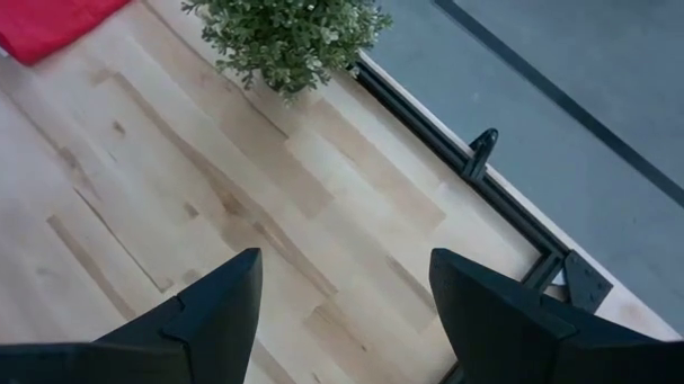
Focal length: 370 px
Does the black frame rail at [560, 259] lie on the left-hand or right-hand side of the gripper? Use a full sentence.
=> Aligning the TCP with the black frame rail at [560, 259] requires a shift to the right.
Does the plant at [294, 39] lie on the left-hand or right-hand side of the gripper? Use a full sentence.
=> Aligning the TCP with the plant at [294, 39] requires a shift to the left.
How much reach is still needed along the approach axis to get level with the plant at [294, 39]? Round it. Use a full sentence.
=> Projected onto the approach axis, the distance from the fingertips to the plant at [294, 39] comes to 28 cm.
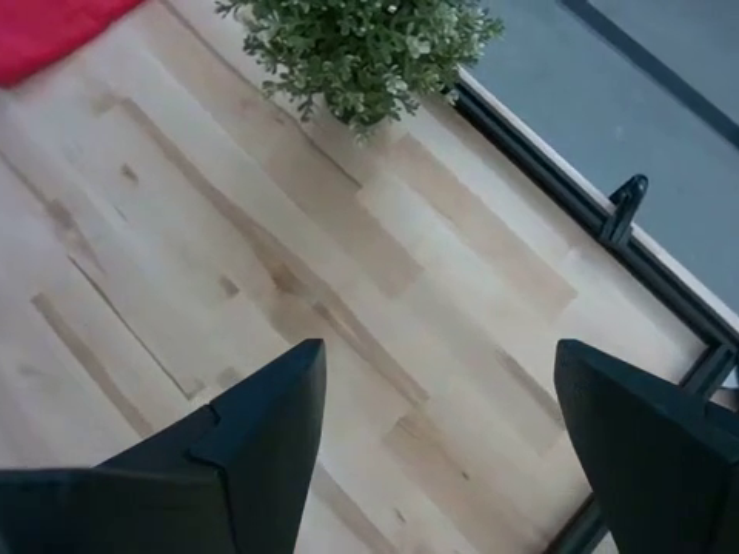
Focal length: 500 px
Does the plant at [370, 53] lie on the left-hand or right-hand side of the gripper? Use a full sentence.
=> Aligning the TCP with the plant at [370, 53] requires a shift to the left.
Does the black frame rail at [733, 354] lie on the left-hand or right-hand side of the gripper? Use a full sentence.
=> Aligning the TCP with the black frame rail at [733, 354] requires a shift to the right.
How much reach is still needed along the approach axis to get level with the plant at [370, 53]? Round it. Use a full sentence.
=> Projected onto the approach axis, the distance from the fingertips to the plant at [370, 53] comes to 28 cm.
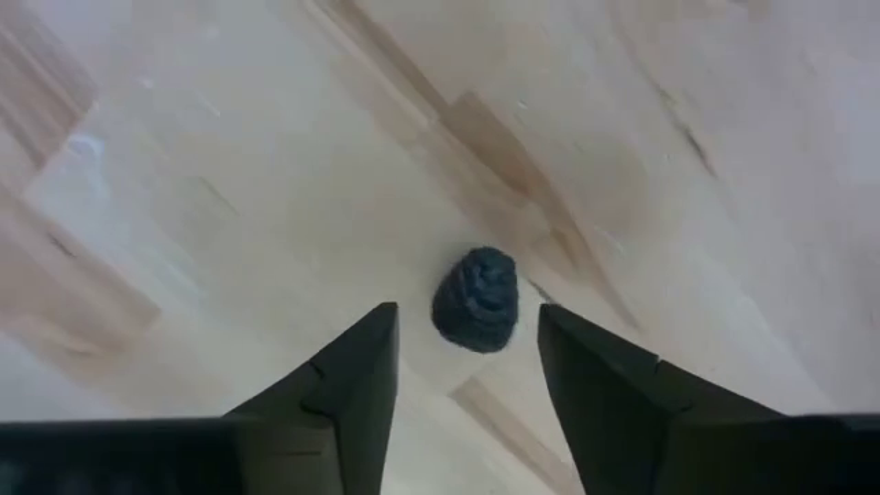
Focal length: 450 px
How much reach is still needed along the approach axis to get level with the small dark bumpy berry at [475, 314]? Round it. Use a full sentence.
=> Projected onto the approach axis, the distance from the fingertips to the small dark bumpy berry at [475, 314] comes to 1 cm.
